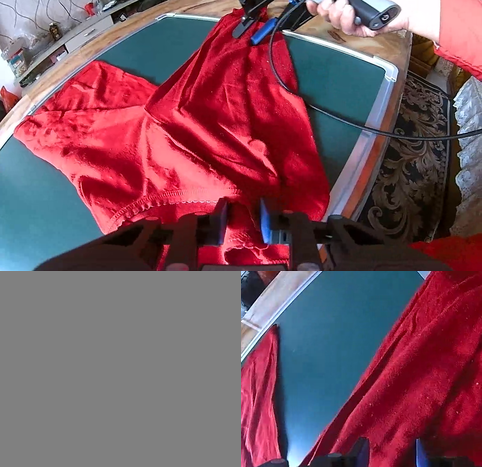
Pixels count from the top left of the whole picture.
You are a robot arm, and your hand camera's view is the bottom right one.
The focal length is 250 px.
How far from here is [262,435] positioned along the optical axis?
34.8 cm

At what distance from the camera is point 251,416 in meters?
0.38

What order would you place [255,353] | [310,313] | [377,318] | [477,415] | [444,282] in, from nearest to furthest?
[477,415], [444,282], [377,318], [310,313], [255,353]

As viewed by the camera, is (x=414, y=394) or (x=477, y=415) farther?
(x=414, y=394)

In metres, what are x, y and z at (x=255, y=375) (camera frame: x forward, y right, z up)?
(0.446, -0.193, -0.009)

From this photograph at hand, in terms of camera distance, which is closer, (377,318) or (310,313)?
(377,318)

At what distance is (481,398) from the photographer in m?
0.16

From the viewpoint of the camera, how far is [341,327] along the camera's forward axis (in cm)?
33.0

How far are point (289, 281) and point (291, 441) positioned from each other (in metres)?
0.44

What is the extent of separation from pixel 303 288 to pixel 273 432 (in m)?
0.29

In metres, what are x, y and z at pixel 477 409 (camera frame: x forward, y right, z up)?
(0.158, 0.076, -0.026)

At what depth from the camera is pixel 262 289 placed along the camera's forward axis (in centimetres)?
198.7

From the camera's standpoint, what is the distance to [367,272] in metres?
0.35

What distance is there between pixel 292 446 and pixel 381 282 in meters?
0.23

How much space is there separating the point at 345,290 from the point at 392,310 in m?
0.12

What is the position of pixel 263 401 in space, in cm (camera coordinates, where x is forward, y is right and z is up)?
(38.4, -15.5, -4.9)

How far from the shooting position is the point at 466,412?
16.1 cm

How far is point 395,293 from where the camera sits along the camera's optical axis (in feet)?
0.95

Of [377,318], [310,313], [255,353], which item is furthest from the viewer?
[255,353]

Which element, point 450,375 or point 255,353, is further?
point 255,353

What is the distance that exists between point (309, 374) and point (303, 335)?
87 millimetres

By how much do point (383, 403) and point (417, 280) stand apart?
156 millimetres

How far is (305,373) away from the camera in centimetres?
34.1
